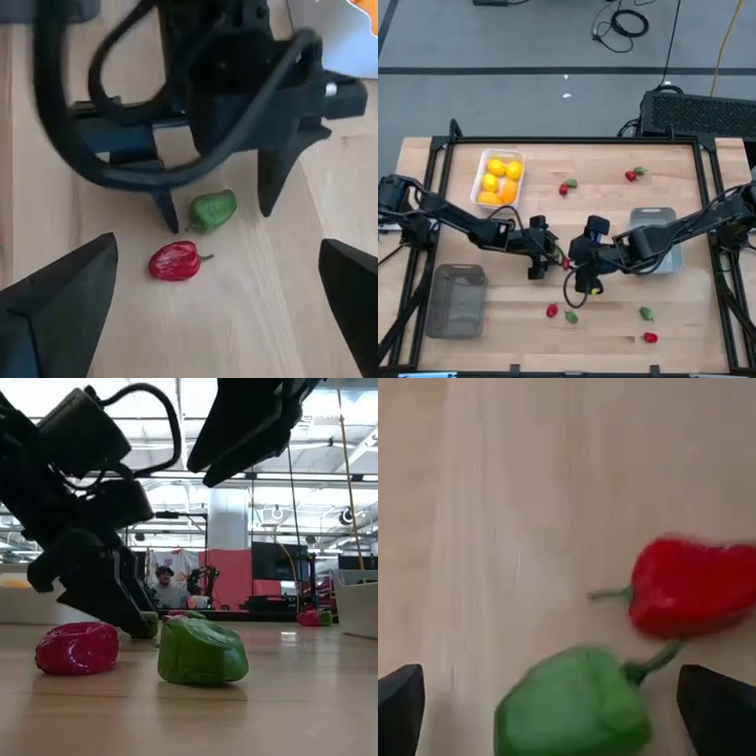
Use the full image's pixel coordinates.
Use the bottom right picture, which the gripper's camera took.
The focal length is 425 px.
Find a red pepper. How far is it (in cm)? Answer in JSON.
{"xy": [701, 585], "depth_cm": 10.2}
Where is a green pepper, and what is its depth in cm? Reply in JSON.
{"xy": [570, 710], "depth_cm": 9.3}
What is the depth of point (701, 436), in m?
0.144
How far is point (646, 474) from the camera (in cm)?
14.1
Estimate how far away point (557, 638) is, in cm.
12.3
